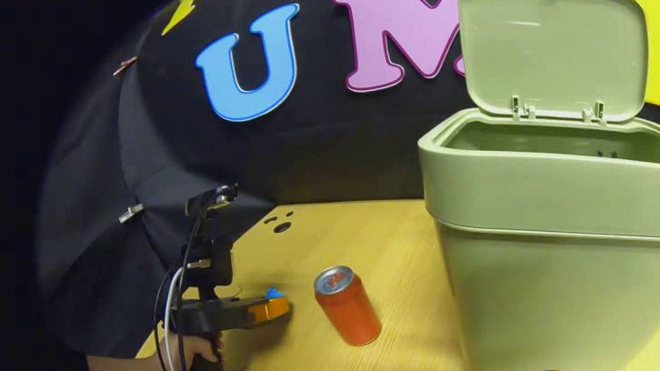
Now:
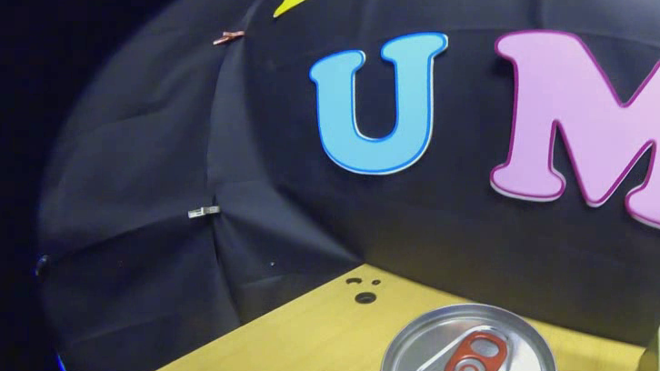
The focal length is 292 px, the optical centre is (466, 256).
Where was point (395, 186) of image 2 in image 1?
[277, 120]
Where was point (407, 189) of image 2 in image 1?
[287, 117]
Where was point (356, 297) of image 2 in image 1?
[275, 230]
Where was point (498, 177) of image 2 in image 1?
[352, 81]
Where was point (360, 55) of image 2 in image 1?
[234, 37]
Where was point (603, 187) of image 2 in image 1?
[433, 63]
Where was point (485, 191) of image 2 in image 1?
[345, 96]
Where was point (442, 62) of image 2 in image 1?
[297, 21]
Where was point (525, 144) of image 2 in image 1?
[366, 53]
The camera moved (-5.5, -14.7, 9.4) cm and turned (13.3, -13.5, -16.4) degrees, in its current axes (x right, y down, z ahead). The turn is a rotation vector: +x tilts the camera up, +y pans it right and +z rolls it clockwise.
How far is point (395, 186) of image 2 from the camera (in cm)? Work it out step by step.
In image 1: (277, 120)
Lens distortion: too large to triangulate
Depth by eye ~ 54.0 cm
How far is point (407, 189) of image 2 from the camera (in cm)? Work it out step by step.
In image 1: (287, 117)
Lens distortion: too large to triangulate
Depth by eye ~ 53.1 cm
